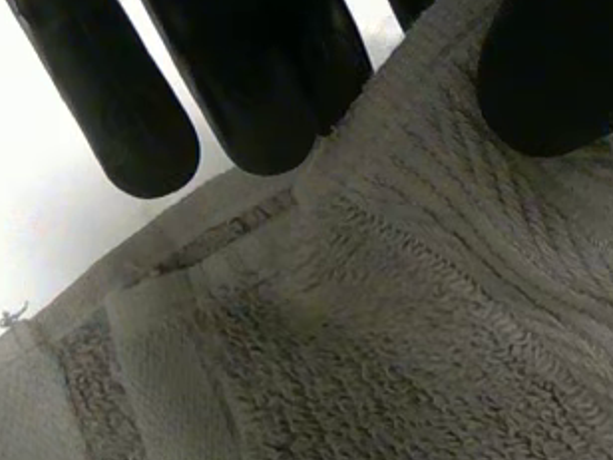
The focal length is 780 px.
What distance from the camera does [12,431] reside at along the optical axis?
0.16m

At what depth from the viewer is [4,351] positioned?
17.4 cm

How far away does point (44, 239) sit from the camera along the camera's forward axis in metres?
0.20

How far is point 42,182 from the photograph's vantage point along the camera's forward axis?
0.21 meters

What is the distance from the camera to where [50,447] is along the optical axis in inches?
5.98

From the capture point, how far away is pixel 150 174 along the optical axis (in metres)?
0.12

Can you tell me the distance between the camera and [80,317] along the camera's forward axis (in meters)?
0.17

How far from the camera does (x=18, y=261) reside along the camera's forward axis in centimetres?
20.0
